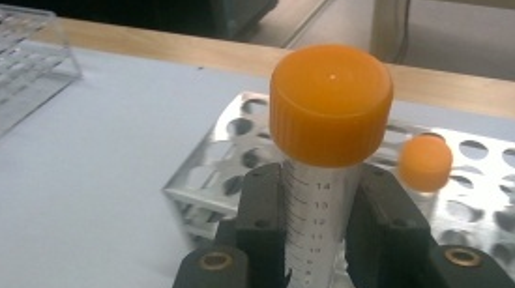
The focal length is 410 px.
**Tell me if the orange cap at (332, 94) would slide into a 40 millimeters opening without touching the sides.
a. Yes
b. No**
a.

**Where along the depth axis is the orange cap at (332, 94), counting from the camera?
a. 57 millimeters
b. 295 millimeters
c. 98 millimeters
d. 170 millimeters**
a.

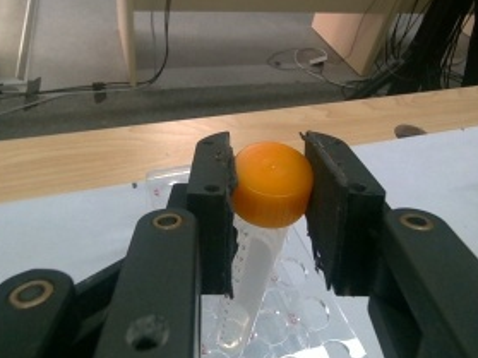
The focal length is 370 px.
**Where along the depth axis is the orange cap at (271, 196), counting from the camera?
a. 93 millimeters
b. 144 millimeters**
a.

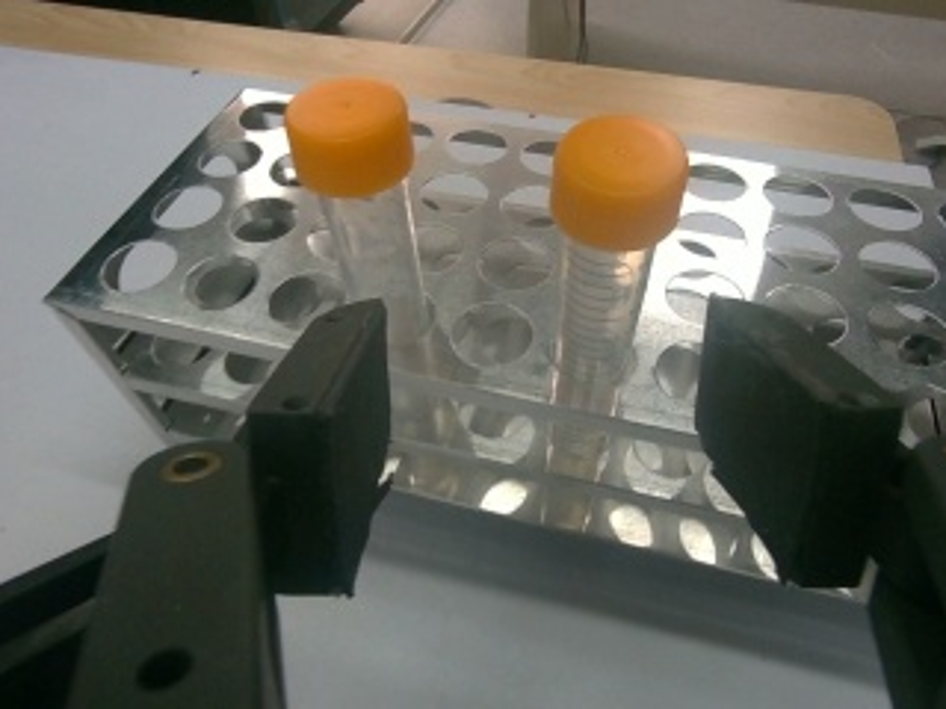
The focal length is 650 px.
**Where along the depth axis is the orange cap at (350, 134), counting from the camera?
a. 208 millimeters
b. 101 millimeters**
b.

